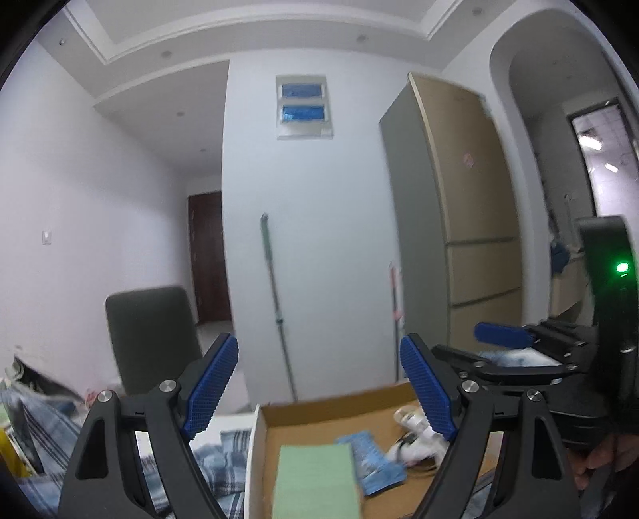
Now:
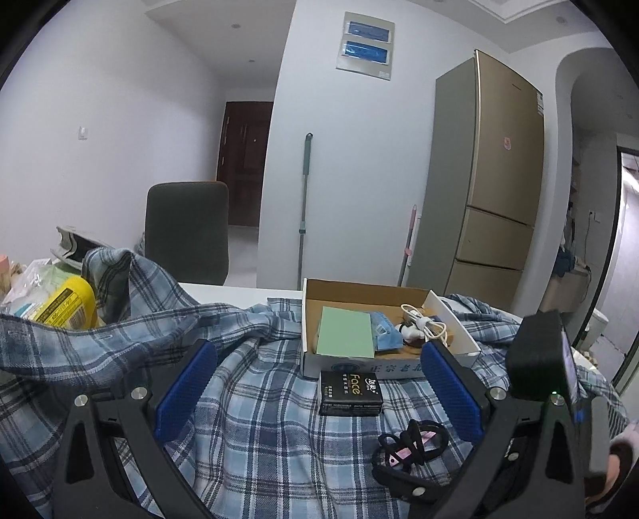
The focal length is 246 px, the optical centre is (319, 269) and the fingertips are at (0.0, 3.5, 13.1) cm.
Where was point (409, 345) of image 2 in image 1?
[415, 468]
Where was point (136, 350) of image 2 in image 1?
out of view
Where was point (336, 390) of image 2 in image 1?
out of view
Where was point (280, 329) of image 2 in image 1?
[230, 481]
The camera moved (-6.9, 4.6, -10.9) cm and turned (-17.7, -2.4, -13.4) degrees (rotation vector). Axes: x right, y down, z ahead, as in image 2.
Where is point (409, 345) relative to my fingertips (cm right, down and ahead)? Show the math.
Match in image 1: (415, 468)
Lens distortion: too large to triangulate
Estimated depth ≈ 33.5 cm
Right of the camera ≈ 13.4 cm
Down from the camera ≈ 11.4 cm
Offset = (right, down, depth) - fingertips = (13.4, 11.4, 33.5) - (0.0, 3.5, 13.1) = (13.4, 7.9, 20.4) cm
Would closing now pinch that exact spot? no
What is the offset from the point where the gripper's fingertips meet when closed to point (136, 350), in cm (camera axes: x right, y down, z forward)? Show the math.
Match in image 1: out of view, so can't triangulate
Estimated depth ≈ 15.1 cm
Right of the camera ≈ -14.9 cm
Down from the camera ≈ 6.6 cm
Offset = (right, down, depth) - fingertips = (-14.9, 6.6, 15.1) - (0.0, 3.5, 13.1) = (-14.9, 3.1, 2.0) cm
Would closing now pinch that exact spot? no
